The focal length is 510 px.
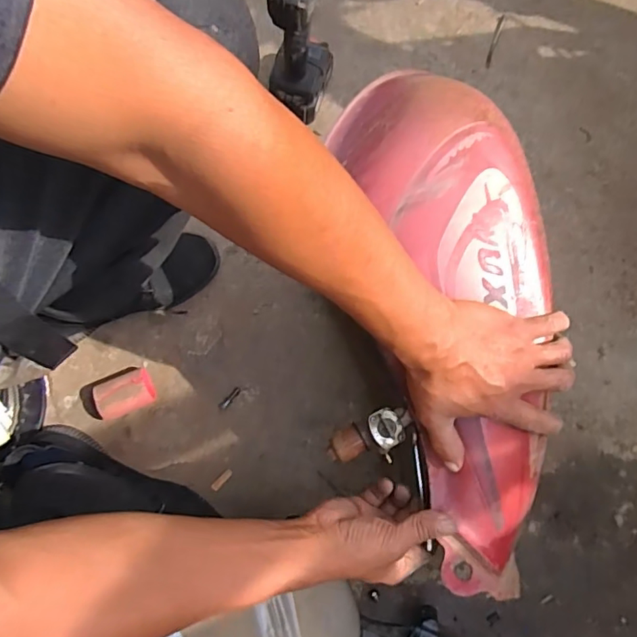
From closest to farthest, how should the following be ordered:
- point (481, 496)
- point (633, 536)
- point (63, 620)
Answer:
point (63, 620), point (481, 496), point (633, 536)

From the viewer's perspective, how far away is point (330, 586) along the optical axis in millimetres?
563

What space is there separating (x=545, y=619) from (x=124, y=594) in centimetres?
53.6

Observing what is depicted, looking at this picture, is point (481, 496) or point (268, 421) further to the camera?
point (268, 421)

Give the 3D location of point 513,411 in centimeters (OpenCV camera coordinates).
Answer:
(16.2, 7.7, 42.3)

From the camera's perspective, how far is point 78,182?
0.36 metres

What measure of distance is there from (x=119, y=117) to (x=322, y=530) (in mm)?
370

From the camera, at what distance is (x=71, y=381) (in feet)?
2.21

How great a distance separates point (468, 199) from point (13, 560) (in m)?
0.42

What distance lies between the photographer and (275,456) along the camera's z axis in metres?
0.67

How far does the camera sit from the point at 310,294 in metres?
0.70

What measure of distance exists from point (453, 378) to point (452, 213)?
0.453 feet

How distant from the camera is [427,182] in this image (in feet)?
1.39

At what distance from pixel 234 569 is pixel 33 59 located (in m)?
0.36

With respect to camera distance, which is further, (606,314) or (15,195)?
(606,314)

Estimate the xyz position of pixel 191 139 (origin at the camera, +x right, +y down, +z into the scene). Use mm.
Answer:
(-55, -78, 221)

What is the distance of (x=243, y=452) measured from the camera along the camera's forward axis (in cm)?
66.9

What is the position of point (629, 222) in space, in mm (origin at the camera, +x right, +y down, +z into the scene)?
(449, -138, 734)

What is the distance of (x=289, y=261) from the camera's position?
0.29m

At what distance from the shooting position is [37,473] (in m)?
0.54

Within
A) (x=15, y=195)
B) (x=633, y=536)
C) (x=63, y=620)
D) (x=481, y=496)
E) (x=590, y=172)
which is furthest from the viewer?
(x=590, y=172)

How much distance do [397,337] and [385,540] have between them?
0.19m
